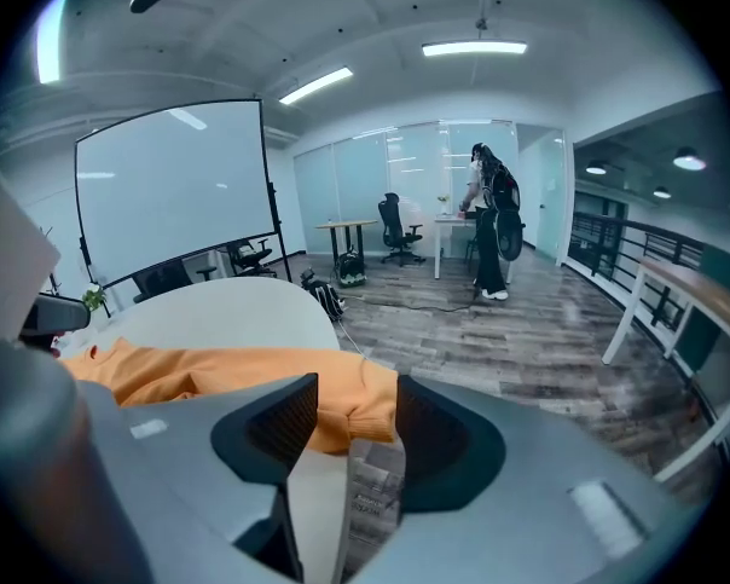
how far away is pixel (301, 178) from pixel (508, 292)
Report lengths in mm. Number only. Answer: 4371
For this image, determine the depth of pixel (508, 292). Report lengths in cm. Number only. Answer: 177.4
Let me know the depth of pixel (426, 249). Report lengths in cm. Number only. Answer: 321.3
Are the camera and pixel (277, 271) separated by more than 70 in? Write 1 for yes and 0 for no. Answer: 1
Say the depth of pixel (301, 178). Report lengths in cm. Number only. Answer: 357.9
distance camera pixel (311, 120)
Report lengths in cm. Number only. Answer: 290.4
